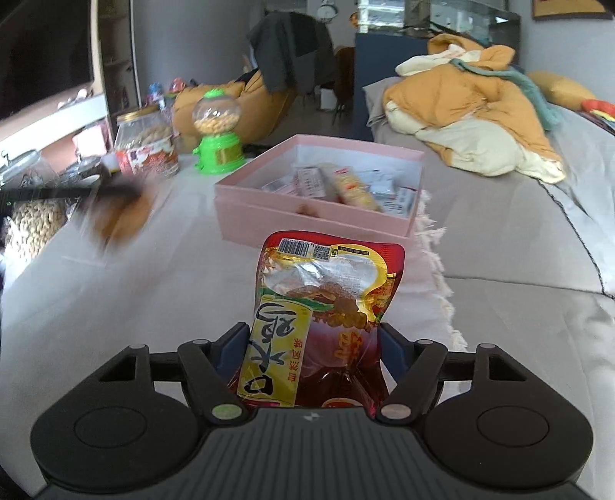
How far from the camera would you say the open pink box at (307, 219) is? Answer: 25.3 cm
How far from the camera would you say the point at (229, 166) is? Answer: 47.5 cm
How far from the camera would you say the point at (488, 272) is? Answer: 40.5 cm
